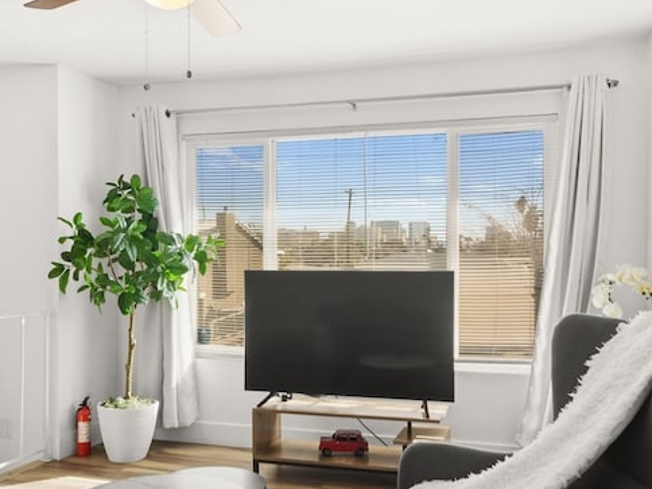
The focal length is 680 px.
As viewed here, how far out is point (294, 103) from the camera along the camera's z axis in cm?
462

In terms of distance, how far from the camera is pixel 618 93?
394 cm

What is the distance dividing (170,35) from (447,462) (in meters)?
2.76

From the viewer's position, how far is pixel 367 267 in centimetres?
452

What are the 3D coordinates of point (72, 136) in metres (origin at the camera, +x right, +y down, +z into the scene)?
(-1.68, -0.71, 4.58)

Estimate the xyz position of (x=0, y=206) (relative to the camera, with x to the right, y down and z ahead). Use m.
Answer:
(-2.15, -0.25, 4.58)

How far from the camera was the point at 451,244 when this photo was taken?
4.34 metres

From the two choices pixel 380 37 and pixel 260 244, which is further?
pixel 260 244

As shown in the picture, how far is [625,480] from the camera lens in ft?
5.85

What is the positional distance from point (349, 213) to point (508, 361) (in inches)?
55.0

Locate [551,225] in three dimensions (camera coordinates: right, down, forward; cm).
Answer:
(131, -11, 395)

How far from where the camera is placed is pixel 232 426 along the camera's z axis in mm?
4732

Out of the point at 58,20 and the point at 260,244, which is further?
the point at 260,244

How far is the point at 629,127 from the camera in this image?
3.91 metres

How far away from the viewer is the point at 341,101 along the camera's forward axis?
4.48 meters

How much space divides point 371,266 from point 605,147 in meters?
1.60

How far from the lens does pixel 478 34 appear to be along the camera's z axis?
3.81 m

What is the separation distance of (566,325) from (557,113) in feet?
6.81

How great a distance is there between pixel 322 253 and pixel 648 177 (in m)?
2.06

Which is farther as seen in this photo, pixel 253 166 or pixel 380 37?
pixel 253 166

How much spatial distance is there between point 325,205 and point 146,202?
3.83 feet
